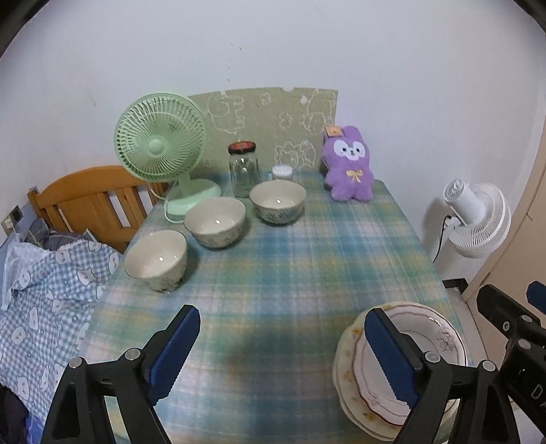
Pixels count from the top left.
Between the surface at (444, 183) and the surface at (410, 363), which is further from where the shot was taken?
The surface at (444, 183), by depth.

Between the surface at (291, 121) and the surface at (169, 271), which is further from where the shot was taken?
The surface at (291, 121), by depth.

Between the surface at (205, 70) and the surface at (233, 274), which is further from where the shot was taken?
The surface at (205, 70), by depth.

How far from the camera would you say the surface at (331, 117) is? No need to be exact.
60 centimetres.

